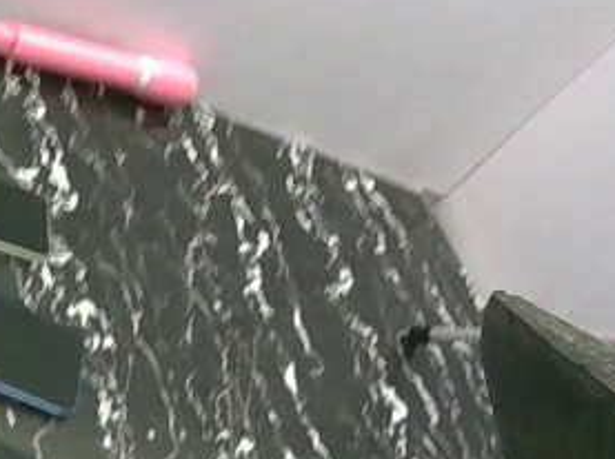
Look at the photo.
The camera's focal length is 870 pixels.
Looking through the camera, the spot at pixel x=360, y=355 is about 82 centimeters away.
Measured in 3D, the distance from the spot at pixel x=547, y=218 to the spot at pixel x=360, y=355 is 37 centimeters.
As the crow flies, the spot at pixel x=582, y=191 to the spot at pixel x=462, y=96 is 18 centimeters.
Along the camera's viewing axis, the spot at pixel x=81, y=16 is 81 centimeters out.
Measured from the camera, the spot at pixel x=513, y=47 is 103 centimeters away.
